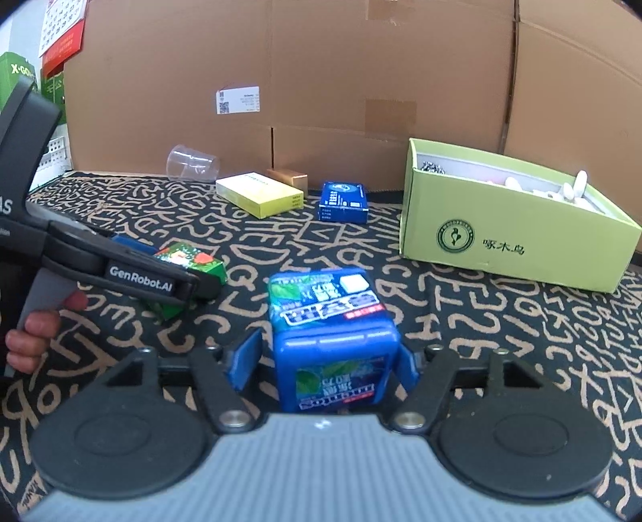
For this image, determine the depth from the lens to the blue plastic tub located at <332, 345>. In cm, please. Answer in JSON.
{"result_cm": 9.9}
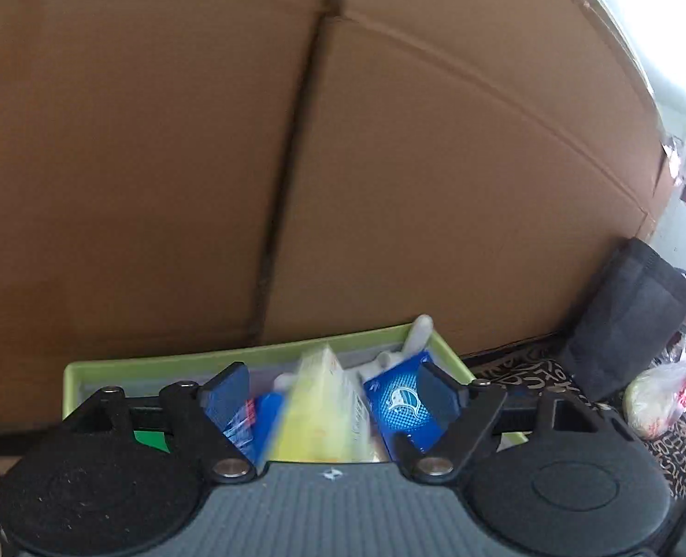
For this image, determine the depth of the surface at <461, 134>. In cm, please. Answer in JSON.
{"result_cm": 21.1}
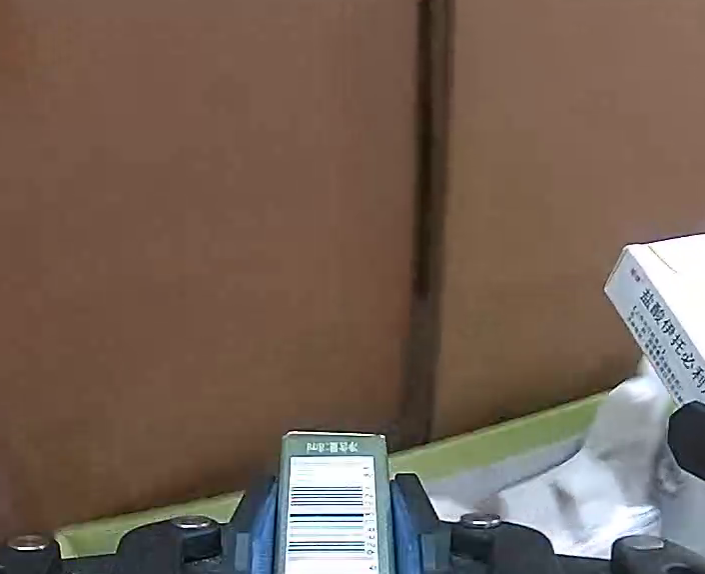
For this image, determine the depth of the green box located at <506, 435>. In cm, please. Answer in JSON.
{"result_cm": 30.9}
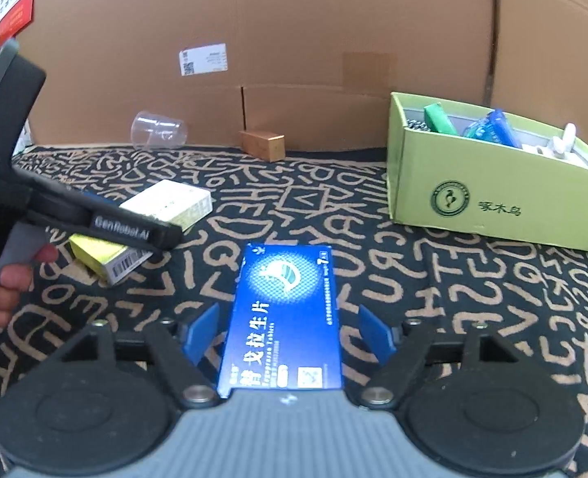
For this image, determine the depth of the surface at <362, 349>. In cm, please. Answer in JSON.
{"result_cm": 15.6}
